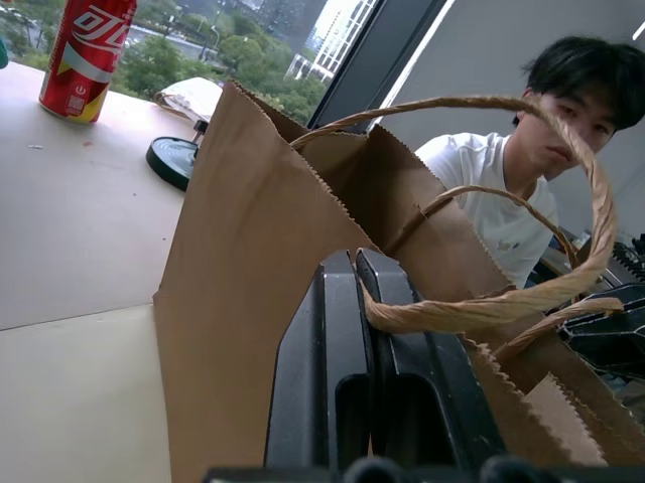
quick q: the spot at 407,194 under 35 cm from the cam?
Yep.

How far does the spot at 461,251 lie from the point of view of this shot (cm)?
19.6 cm.

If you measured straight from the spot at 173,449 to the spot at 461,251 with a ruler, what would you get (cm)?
17.1 cm.

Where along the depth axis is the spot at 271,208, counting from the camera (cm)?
15.1 cm.

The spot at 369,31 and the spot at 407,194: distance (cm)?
78.3 cm.

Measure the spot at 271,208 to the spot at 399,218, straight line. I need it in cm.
9.8 cm.

